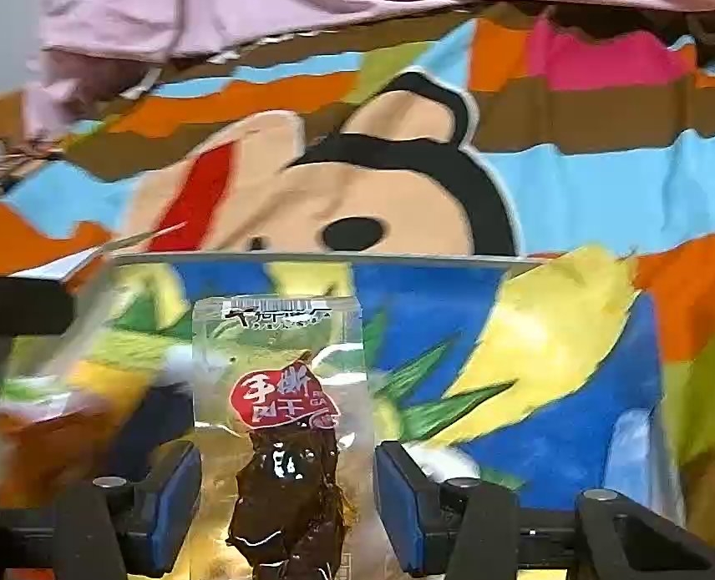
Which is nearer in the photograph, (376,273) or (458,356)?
(458,356)

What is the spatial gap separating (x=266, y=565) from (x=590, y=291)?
0.266 meters

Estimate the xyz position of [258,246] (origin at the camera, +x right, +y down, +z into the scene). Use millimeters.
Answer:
(-68, -30, 427)

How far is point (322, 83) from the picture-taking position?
515 millimetres

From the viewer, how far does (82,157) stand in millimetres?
539

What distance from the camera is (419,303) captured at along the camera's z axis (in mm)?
373

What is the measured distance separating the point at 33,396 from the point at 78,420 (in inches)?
2.34

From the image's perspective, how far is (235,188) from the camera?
0.449 meters

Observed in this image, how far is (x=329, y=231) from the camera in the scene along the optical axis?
426 mm

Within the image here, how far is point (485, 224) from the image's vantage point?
0.406 meters

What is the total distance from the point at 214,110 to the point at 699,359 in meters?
0.443

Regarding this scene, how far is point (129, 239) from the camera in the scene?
0.447m

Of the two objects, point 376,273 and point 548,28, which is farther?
point 548,28

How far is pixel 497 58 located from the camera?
1.549 feet

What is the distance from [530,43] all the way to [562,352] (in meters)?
0.274

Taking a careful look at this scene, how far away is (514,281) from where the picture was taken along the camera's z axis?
0.361m

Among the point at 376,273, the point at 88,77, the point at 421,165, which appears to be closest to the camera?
the point at 376,273

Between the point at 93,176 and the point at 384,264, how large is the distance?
301 millimetres

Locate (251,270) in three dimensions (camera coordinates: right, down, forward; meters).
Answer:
(-0.068, -0.013, 0.402)

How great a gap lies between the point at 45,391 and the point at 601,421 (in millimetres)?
313

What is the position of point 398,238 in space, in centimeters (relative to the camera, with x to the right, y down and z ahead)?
(2.8, -3.4, 41.6)

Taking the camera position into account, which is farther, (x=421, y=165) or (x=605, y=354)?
(x=421, y=165)

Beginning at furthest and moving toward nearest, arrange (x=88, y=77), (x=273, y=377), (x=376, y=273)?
(x=88, y=77) → (x=376, y=273) → (x=273, y=377)
